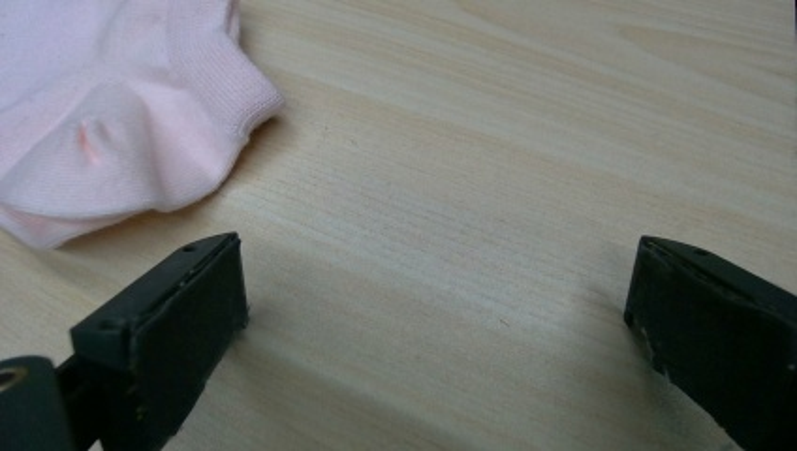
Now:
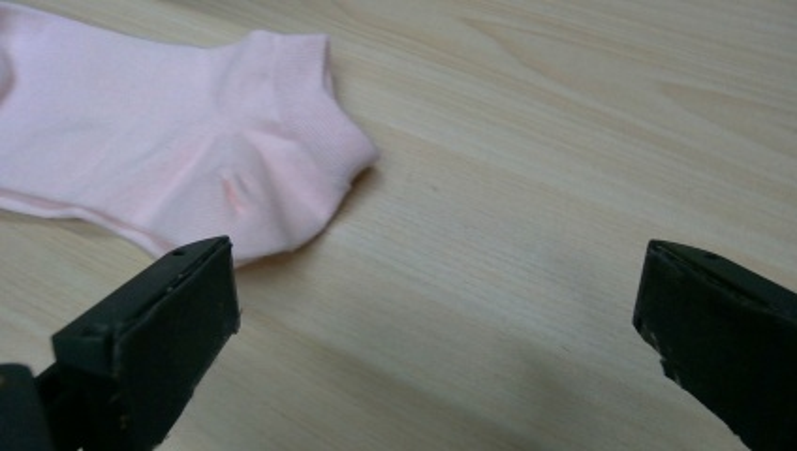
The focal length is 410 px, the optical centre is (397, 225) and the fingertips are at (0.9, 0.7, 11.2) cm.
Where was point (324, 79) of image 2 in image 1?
[227, 22]
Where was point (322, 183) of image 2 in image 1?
[215, 135]
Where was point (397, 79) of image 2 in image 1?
[320, 28]
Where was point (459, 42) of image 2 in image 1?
out of view
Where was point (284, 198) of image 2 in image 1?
[168, 154]
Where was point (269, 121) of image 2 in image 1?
[158, 68]
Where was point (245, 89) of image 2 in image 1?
[133, 34]
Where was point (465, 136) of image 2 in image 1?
[393, 85]
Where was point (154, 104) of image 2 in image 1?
[31, 57]
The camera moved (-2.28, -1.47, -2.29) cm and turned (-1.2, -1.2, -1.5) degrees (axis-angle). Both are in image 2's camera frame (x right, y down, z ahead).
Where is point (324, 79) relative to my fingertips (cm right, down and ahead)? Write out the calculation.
Same point in image 1: (227, 22)
Lens distortion: small
Corrected for the turn = (227, 22) rotated by (1.2, 1.2, 1.5) degrees = (241, 9)
Parallax in x = 241 - 324 = -83 px
Pixels from centre = 241 - 397 = -156 px
Depth = (focal length * move right - pixels from centre * move ahead) / parallax = (410 * (-2.28) - (-156) * (-2.29)) / (-83) = (-934.8 - 357.24) / (-83) = -1292.04 / (-83) = 15.6 cm
Right of the camera = (x - centre x) * depth / focal length = (324 - 397) * 15.6 / 410 = -2.8 cm
Down from the camera = (y - centre y) * depth / focal length = (79 - 225) * 15.6 / 410 = -5.6 cm
From the fingertips = (right, down, depth) - fingertips = (-2.8, -5.6, 15.6) - (0.9, 0.7, 11.2) = (-3.7, -6.3, 4.4) cm
Between the fingers? no
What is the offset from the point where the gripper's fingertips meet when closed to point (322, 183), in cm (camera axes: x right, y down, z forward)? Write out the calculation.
Same point in image 1: (215, 135)
Lens distortion: small
Corrected for the turn = (215, 135) rotated by (1.2, 1.2, 1.5) degrees = (227, 122)
Parallax in x = 227 - 322 = -95 px
Pixels from centre = 227 - 397 = -170 px
Depth = (focal length * move right - pixels from centre * move ahead) / parallax = (410 * (-2.28) - (-170) * (-2.29)) / (-95) = (-934.8 - 389.3) / (-95) = -1324.1 / (-95) = 13.9 cm
Right of the camera = (x - centre x) * depth / focal length = (322 - 397) * 13.9 / 410 = -2.5 cm
Down from the camera = (y - centre y) * depth / focal length = (183 - 225) * 13.9 / 410 = -1.4 cm
From the fingertips = (right, down, depth) - fingertips = (-2.5, -1.4, 13.9) - (0.9, 0.7, 11.2) = (-3.4, -2.1, 2.7) cm
Between the fingers? no
